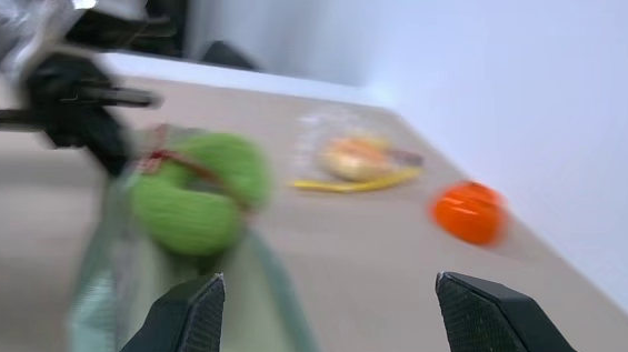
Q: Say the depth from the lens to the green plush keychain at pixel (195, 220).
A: Along the camera's viewing axis, the green plush keychain at pixel (195, 220) is 22 centimeters out.
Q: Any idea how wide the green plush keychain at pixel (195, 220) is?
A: The width of the green plush keychain at pixel (195, 220) is 6 centimeters.
